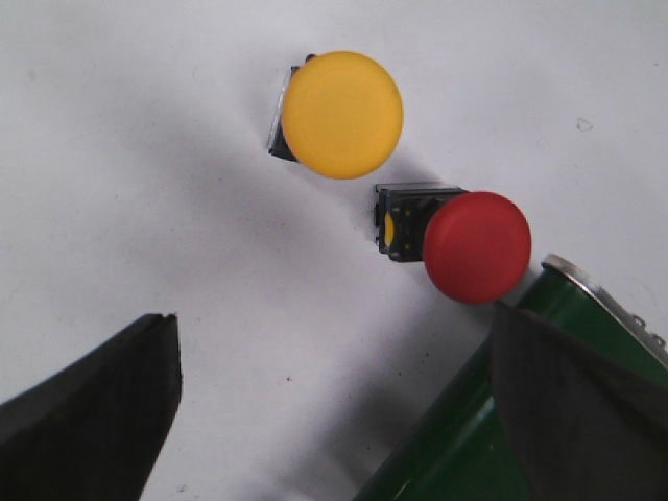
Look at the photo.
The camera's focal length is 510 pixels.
Tell me the distance from the camera to the yellow button @ [341, 104]. Use cm.
Answer:
~15.6 cm.
Measure the width of the red button @ [476, 253] from the image. Use cm.
Answer:
~3.8 cm.
If I'm looking through this camera, how far away is the red button @ [476, 253] (cm)?
Answer:
~17.4 cm.
Grasp planning: width of the yellow button @ [341, 104] (cm)?
Answer:
~3.7 cm.
